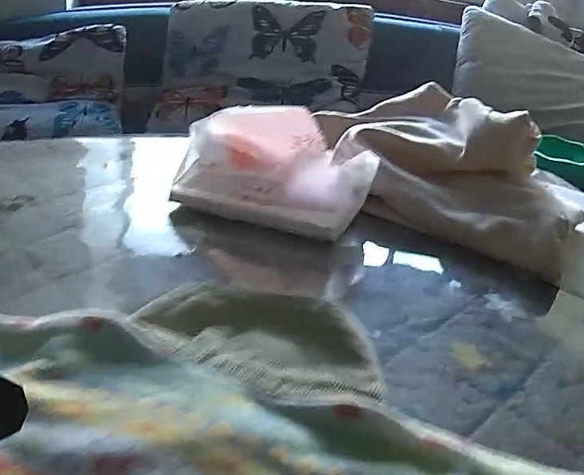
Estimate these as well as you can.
Q: What's nearer the camera in this picture, point column 88, row 268 or point column 84, row 210?
A: point column 88, row 268
Q: Relative to the camera, is point column 247, row 120 nearer than point column 99, row 300? Yes or no?
A: No.
Q: I'd like the distance from the camera to point column 255, row 139. Use cm. Digits only.
A: 39.1
Q: depth from camera for point column 310, row 208
Use cm. Digits only.
A: 37.0
Q: Range to point column 340, row 252? Use cm. Digits only.
A: 37.0
Q: Find the distance between point column 84, row 210 and point column 255, row 139. Use cm. Digits only.
A: 13.0
